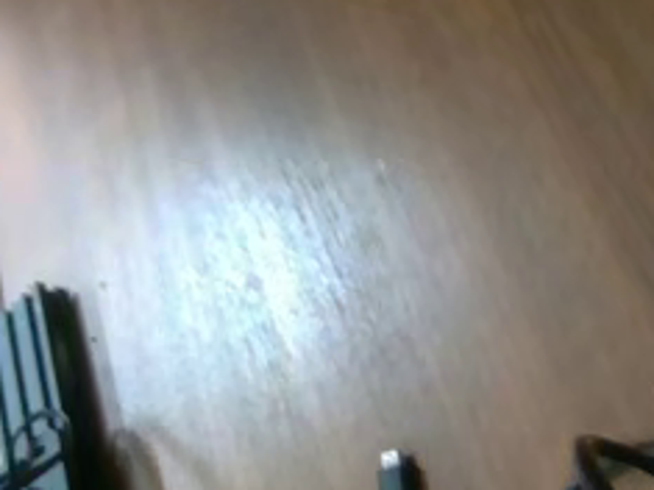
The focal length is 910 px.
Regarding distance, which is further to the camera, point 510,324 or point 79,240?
point 79,240

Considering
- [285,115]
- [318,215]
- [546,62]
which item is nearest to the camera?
[546,62]

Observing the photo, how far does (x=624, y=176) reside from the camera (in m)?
0.370

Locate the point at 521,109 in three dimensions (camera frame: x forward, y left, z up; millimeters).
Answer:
(410, -90, 61)

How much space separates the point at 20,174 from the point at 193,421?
0.847 feet

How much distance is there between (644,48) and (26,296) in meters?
0.393

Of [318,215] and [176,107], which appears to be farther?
[176,107]

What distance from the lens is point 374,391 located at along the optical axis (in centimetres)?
42.0

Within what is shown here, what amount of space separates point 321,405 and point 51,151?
0.993ft

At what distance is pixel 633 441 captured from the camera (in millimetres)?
338

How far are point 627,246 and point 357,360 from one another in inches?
5.50

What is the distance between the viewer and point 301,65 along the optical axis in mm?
505

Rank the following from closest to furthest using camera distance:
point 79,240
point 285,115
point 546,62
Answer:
point 546,62 < point 285,115 < point 79,240

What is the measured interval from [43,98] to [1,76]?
0.064 m

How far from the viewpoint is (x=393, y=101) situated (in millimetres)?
458

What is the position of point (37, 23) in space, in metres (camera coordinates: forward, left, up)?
(0.688, 0.207, 0.159)

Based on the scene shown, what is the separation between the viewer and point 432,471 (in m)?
0.390

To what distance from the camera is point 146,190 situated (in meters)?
0.563

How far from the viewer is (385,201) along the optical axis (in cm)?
44.4

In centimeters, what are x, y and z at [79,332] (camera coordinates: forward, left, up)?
(56.7, 14.9, -5.4)

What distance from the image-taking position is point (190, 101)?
1.828 ft

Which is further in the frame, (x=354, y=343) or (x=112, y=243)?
(x=112, y=243)

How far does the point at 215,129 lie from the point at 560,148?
0.222 meters
